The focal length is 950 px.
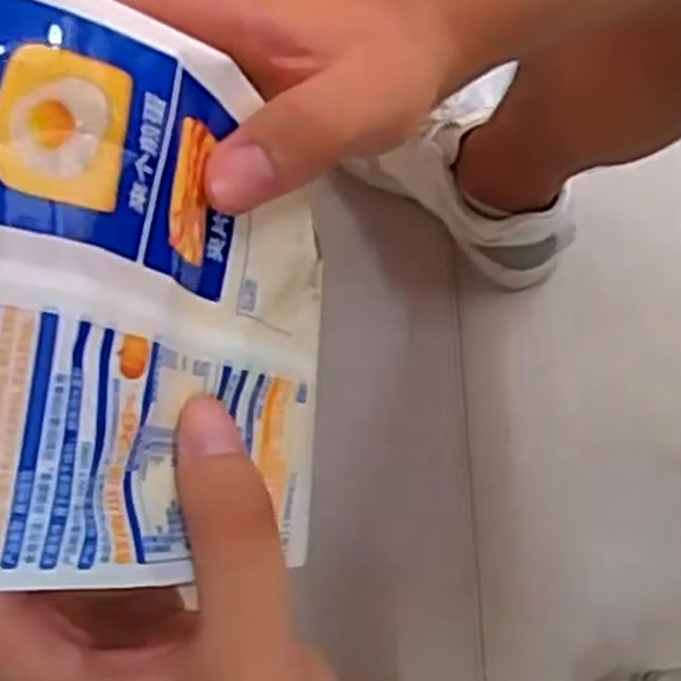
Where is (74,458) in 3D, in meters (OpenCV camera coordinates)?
(-0.052, 0.023, 0.181)

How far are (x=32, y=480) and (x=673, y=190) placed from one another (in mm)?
804

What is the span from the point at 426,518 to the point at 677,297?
30.7 cm

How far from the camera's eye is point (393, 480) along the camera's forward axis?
861 millimetres

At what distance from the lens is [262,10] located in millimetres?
257

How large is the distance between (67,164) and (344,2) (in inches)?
4.73

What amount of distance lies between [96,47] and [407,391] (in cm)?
68.6

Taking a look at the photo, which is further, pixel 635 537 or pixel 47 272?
pixel 635 537

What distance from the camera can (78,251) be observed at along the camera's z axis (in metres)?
0.182

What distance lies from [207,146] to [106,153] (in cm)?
4.0

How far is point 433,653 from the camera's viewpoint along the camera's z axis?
2.753 ft

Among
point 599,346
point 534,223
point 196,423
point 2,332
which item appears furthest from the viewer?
point 599,346

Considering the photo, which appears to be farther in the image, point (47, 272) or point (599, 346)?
point (599, 346)

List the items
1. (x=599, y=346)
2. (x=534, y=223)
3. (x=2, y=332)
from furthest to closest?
(x=599, y=346), (x=534, y=223), (x=2, y=332)

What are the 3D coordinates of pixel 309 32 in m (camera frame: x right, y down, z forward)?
(-0.008, -0.082, 0.260)

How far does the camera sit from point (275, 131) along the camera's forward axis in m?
0.226

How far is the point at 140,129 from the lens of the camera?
193 mm

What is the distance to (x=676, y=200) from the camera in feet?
2.892

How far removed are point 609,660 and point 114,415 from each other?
28.90 inches

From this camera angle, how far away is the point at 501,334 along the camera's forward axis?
2.868ft

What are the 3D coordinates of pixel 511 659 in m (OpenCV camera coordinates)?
(0.150, 0.282, 0.833)

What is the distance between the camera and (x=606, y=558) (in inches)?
32.94

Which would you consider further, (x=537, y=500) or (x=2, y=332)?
(x=537, y=500)
